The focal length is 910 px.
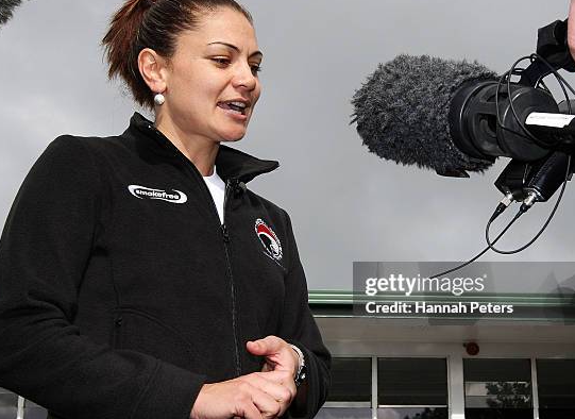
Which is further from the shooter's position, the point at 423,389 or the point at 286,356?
the point at 423,389

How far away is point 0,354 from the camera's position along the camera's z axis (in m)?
2.11

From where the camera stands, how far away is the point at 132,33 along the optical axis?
2.84 m

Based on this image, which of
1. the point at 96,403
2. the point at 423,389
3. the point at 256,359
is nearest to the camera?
the point at 96,403

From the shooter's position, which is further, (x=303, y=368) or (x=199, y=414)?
(x=303, y=368)

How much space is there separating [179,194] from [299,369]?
58 centimetres

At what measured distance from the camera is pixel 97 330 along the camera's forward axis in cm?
221

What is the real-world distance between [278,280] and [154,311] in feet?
1.70

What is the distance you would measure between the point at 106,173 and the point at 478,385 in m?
12.0

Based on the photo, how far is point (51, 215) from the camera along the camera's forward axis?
222 centimetres

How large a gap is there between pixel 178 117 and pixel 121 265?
0.57 metres

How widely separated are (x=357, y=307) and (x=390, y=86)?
389 inches

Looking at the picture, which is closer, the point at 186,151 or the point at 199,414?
the point at 199,414

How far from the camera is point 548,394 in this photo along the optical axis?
13.6 metres

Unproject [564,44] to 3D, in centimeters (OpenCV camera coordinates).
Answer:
(62, -37, 203)

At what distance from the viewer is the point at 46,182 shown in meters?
2.28

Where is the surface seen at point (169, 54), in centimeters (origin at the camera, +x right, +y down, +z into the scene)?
(-35, -45, 268)

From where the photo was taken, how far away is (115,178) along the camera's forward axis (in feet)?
7.89

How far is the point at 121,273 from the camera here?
226 cm

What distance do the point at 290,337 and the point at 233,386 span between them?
0.65m

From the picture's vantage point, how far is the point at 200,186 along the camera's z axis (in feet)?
8.41

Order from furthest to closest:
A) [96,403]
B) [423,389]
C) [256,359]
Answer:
[423,389], [256,359], [96,403]

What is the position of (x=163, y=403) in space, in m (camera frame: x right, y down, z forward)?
(-0.28, 0.44, 2.05)
